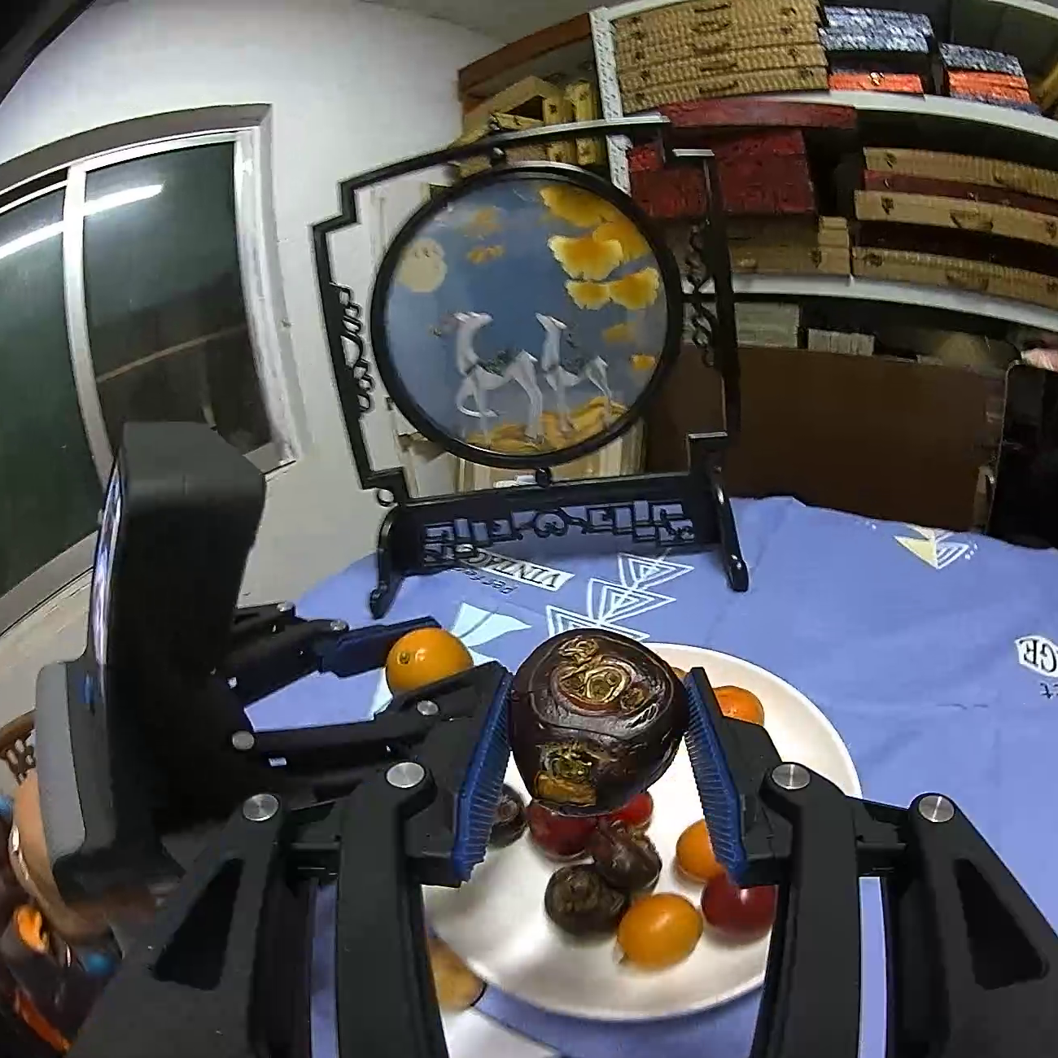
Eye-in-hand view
**Depth to the dark brown round fruit at [597, 719], please.**
10 cm

**what is distance of the orange at [427, 657] to the camera**
18 cm

**Find the true width of the dark brown round fruit at [597, 719].**
4 cm

**Calculate the distance from the dark brown round fruit at [597, 719] to the orange at [427, 657].**
10 cm

